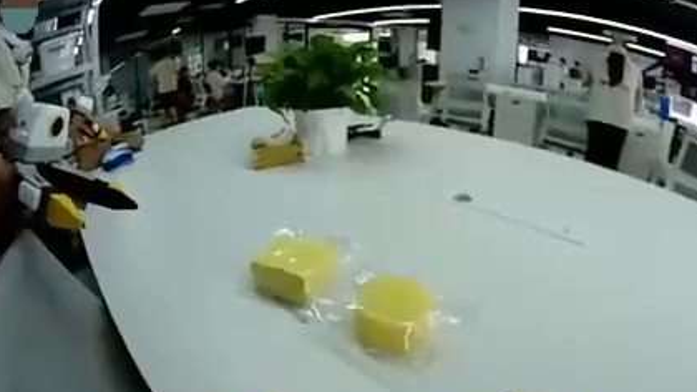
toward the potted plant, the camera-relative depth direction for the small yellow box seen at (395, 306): farther
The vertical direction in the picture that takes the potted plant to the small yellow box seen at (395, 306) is down.
